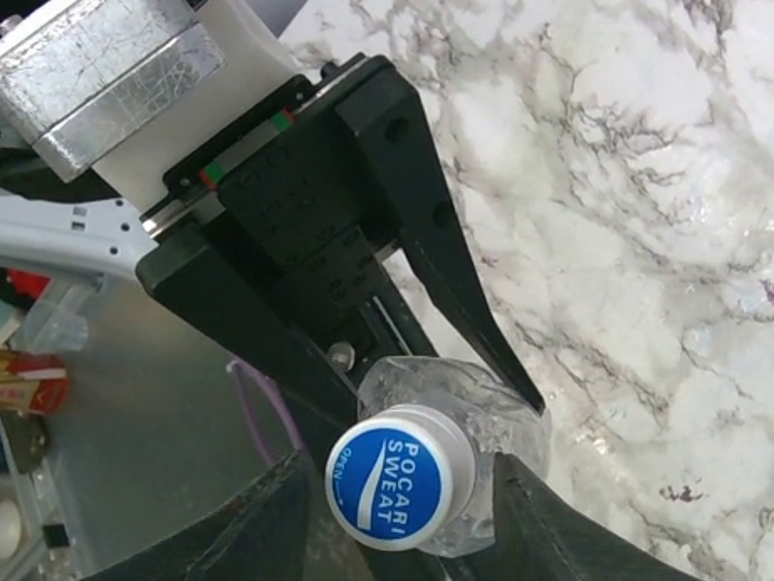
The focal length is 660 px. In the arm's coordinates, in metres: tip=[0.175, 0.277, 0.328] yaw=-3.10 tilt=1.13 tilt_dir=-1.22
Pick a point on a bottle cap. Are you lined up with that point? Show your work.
Bottle cap: at (403, 467)
Spot straight below the gripper: (399, 467)
Offset right in the image ≈ 0.007 m
Offset up in the image ≈ -0.001 m
Image right, in the arm's axes = (cos(yaw), sin(yaw)) = (cos(-3.10), sin(-3.10)) = (-0.999, -0.042)
Image up, in the arm's axes = (-sin(yaw), cos(yaw)) = (0.042, -0.999)
Move = offset right × image right + offset up × image up = 0.007 × (-0.999, -0.042) + (-0.001) × (0.042, -0.999) = (-0.007, 0.001) m
Goal = tip + move = (0.175, 0.277) + (-0.007, 0.001) = (0.168, 0.278) m
Distance to move = √((-0.007)² + 0.001²) = 0.007 m
Lined up (within 0.02 m)? 0.007 < 0.02, so yes
